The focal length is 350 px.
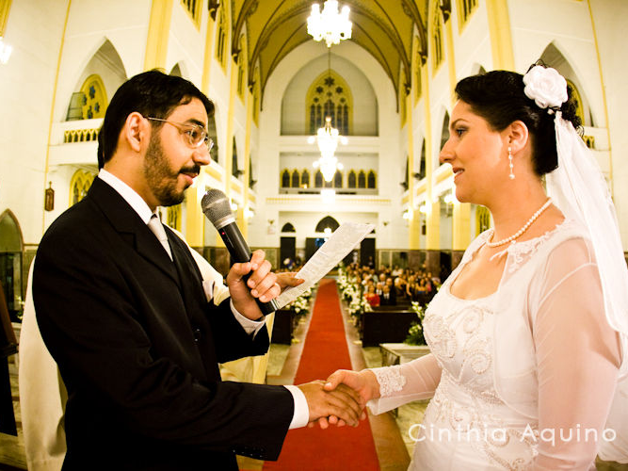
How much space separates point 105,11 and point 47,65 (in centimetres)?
213

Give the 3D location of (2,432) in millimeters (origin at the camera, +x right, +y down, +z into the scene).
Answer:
(-2967, 1877, 3270)

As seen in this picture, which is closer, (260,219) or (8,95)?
(8,95)

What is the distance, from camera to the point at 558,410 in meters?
0.95

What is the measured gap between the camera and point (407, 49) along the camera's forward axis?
18.2 meters

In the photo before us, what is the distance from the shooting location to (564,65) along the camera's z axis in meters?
6.12

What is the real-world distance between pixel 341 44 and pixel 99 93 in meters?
17.3

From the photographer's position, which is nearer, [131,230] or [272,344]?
[131,230]

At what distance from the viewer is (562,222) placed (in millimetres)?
1173

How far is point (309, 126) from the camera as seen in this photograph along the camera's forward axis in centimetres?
2386

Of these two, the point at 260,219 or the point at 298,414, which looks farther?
the point at 260,219

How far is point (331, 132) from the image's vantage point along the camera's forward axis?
1266 cm

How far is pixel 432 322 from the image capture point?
4.64 ft

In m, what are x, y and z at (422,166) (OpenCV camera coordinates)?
(6.05, -3.87, 19.39)

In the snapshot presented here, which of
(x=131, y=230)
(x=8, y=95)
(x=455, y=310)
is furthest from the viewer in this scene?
(x=8, y=95)

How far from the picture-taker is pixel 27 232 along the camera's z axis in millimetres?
6182

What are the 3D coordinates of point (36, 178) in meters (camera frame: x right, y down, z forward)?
(-5.19, -1.06, 6.43)

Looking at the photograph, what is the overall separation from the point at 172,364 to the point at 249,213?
18.9m

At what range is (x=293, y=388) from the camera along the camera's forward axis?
1.19 metres

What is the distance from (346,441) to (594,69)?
17.1 feet

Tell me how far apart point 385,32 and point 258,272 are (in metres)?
21.2

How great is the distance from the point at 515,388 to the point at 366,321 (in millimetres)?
6032

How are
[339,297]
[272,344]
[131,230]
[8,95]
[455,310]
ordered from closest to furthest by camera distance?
[131,230] < [455,310] < [8,95] < [272,344] < [339,297]
